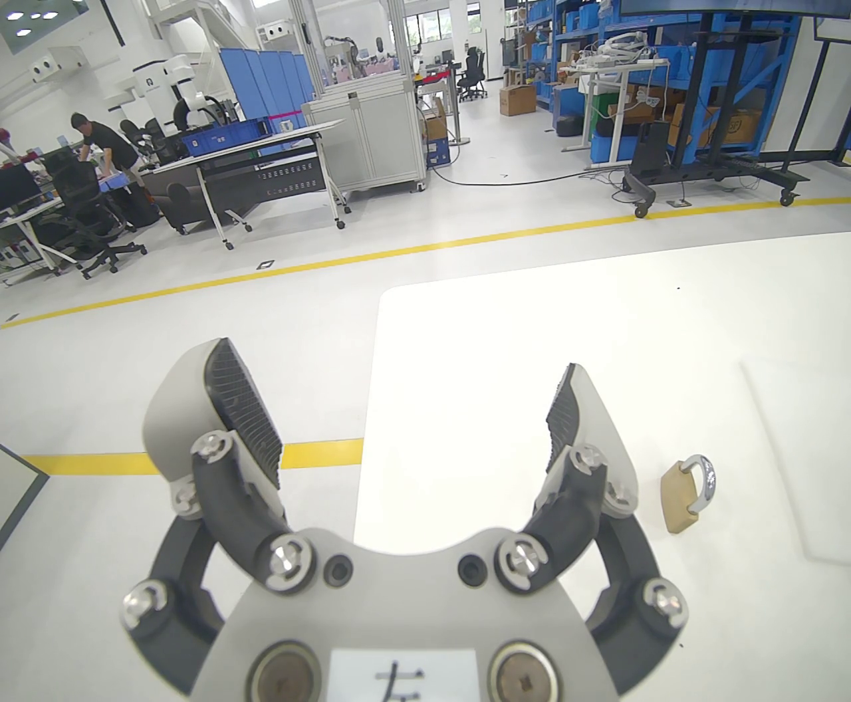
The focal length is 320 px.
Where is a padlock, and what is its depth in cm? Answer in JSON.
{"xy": [683, 505], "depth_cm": 21.2}
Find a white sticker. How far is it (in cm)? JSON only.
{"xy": [362, 673], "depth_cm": 4.5}
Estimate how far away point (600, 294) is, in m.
0.421
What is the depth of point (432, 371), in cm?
37.5
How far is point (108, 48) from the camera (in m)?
3.358
